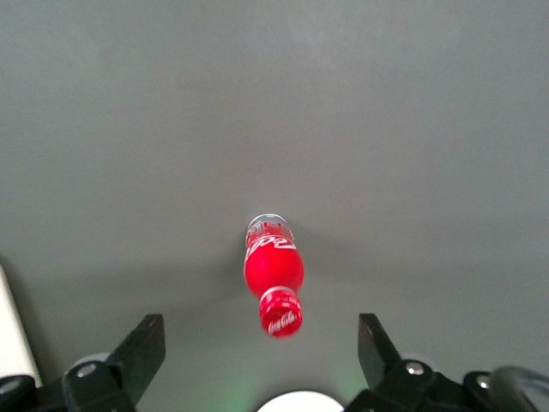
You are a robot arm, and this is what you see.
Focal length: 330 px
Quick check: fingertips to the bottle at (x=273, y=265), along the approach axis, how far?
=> Something like 89 mm.
